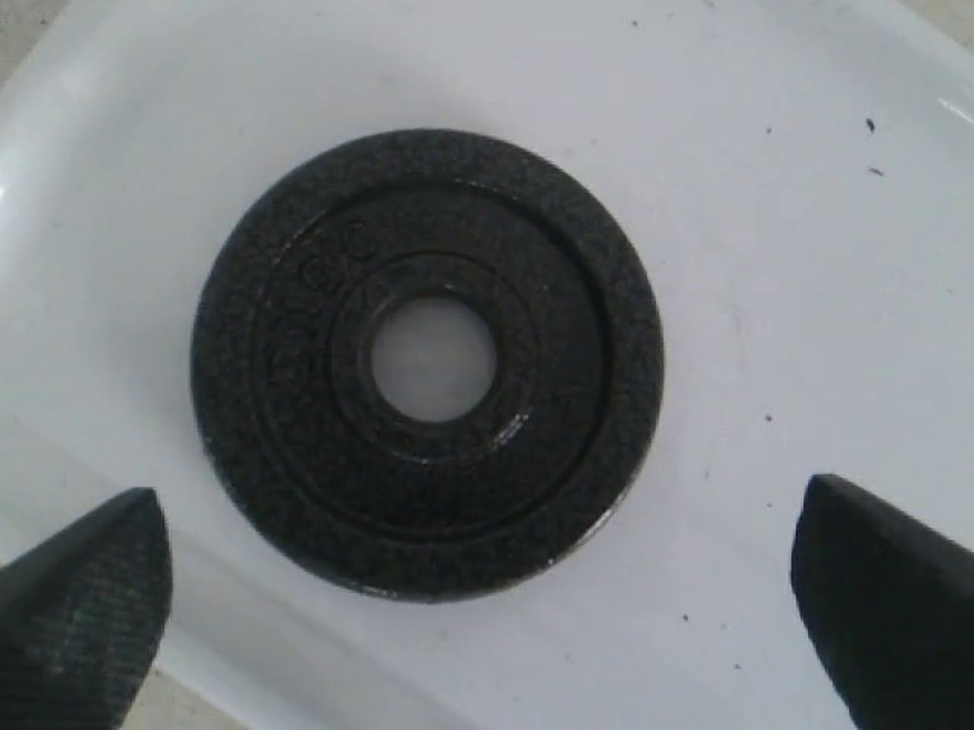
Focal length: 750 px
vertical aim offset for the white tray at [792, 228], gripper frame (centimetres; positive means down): -3
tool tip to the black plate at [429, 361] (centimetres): 4
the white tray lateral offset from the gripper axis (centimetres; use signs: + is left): -7
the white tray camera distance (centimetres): 17
